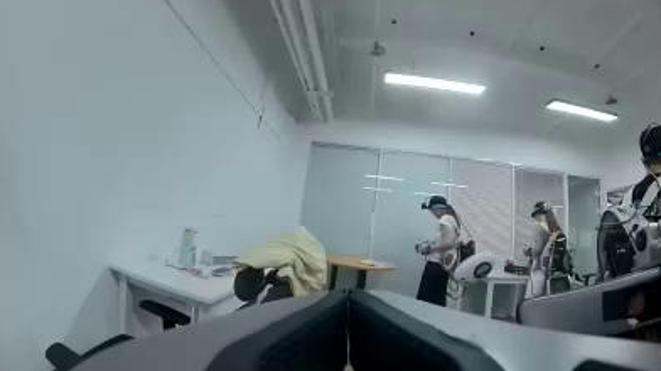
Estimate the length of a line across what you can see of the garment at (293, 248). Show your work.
Real span ≈ 14.8 cm
Edge pixels: (279, 275), (304, 229)
Span in the image = √((304 − 279)² + (275 − 229)²) = 52 px
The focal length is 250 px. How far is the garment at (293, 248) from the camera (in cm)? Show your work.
Distance from the camera = focal length × real span / span in the image = 250 × 14.8 / 52 = 71.2 cm
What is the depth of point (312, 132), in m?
3.97
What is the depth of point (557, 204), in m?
3.49
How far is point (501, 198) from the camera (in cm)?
357.9
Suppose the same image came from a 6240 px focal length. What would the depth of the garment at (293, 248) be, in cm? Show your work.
Distance from the camera = focal length × real span / span in the image = 6240 × 14.8 / 52 = 1776.0 cm
